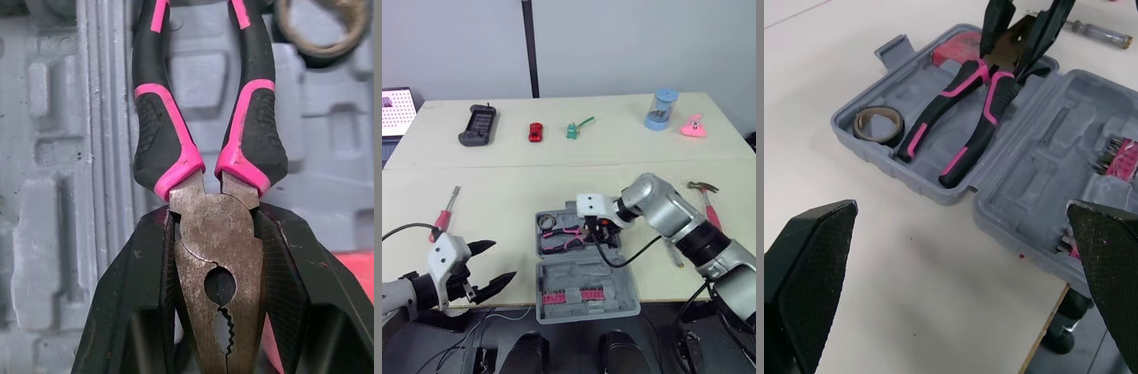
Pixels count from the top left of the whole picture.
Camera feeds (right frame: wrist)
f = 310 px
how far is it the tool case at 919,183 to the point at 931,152 37 millimeters.
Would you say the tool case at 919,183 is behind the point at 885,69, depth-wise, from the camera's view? No.
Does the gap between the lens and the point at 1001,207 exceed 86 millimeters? Yes.
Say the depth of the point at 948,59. 292 millimeters.
